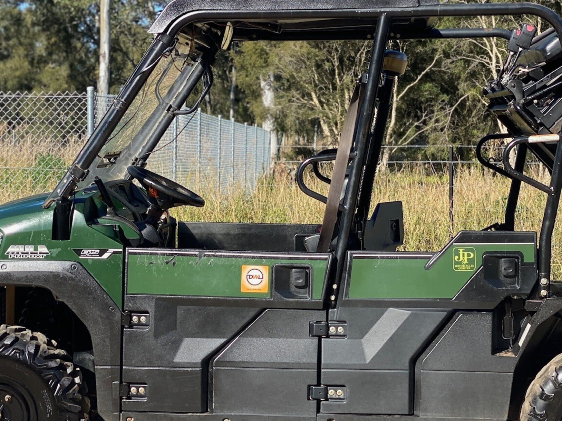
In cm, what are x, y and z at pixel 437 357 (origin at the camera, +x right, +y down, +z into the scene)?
(75, 71, 428)

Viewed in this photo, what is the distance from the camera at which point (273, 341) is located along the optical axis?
4.36 m

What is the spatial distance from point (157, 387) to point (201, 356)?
0.26m

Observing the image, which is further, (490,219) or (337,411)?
(490,219)

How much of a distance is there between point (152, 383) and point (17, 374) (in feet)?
2.05

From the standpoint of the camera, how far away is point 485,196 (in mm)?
9905

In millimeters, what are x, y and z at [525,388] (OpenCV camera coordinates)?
(1284, 937, 4646)

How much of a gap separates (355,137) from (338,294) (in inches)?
31.5

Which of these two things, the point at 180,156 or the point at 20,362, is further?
the point at 180,156

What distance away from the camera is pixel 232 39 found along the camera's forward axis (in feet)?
15.6

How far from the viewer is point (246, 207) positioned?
413 inches

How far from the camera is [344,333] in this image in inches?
170

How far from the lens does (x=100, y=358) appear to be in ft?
14.4

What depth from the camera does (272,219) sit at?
10047 mm

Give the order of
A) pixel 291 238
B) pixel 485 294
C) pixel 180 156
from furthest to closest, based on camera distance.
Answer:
pixel 180 156, pixel 291 238, pixel 485 294

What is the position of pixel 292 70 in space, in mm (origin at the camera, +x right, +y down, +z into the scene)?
(282, -3437, 22124)

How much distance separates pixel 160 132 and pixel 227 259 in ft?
2.58

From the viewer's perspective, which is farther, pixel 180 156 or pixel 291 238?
pixel 180 156

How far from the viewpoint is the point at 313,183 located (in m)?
11.8

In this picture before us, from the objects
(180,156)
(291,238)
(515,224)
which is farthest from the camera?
(180,156)

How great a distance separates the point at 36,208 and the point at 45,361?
73 centimetres

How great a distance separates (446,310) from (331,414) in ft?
2.43

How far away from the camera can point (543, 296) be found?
4.26 m
